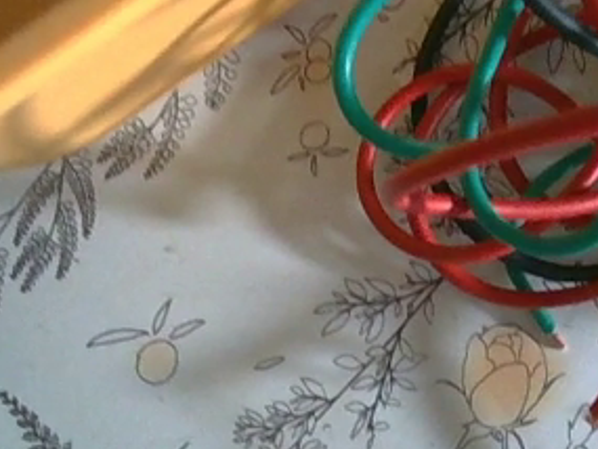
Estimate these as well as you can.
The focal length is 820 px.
Input: depth from camera for point 168,181
Answer in inches. Roughly is fine.
Output: 6 inches
Input: How distant is point 588,183 from point 11,361 in inches? Roughly is fine.
Output: 4 inches
Input: Depth estimate for point 9,288, please. Answer in inches. Roughly is fine.
Output: 7 inches
Input: Distance from point 168,181 to point 433,219 in inches? Roughly is fine.
Output: 2 inches
Input: Please compute the straight-line distance between point 548,202 and point 9,288. Answer in inches. Roughly is fine.
Output: 4 inches
Input: Does point 150,389 sit beyond the 10 inches mark from the camera? (yes/no)
Output: No
